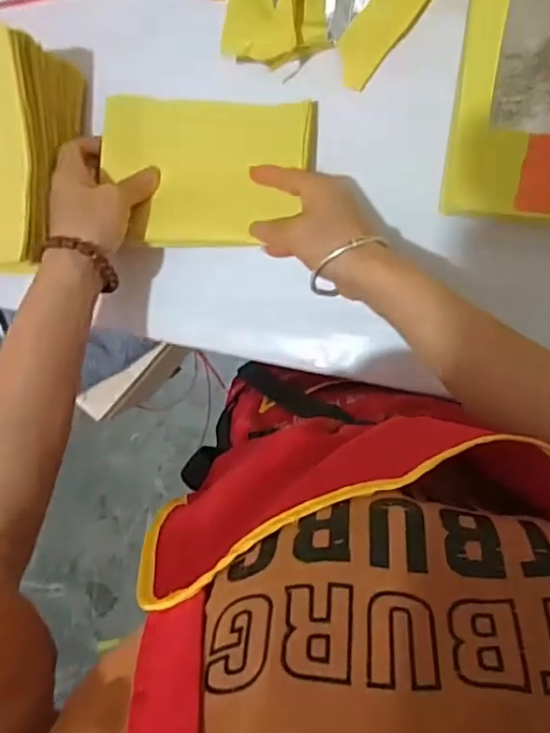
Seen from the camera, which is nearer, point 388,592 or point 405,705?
point 405,705

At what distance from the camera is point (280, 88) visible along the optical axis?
47.0 centimetres

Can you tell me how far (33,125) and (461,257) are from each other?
33.4cm

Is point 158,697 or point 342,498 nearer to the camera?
point 158,697

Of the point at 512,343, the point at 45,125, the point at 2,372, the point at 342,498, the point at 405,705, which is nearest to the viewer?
the point at 405,705

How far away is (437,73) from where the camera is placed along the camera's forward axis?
0.45 metres

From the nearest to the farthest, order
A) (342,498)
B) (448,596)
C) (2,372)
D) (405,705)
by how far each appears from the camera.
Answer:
1. (405,705)
2. (448,596)
3. (342,498)
4. (2,372)

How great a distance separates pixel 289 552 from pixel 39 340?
0.23 m

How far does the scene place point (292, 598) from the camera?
199 millimetres

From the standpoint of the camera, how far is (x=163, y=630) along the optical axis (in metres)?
0.22

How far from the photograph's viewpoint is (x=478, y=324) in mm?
325

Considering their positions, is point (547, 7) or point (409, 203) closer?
point (547, 7)

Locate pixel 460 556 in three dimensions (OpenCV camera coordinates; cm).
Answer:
(6.8, 6.9, 21.1)

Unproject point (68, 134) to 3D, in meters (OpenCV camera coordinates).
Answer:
(-0.161, -0.186, 0.477)

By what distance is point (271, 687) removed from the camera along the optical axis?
180 mm

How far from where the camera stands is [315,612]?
0.19 m

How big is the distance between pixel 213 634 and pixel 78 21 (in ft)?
1.62

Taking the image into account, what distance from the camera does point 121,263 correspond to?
0.50 meters

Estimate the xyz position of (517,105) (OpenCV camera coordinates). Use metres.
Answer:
(0.174, -0.187, 0.389)

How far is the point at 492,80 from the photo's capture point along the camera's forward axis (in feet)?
1.29

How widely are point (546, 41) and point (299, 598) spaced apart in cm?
40.3

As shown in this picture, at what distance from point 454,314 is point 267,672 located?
220 mm

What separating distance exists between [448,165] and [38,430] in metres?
0.33
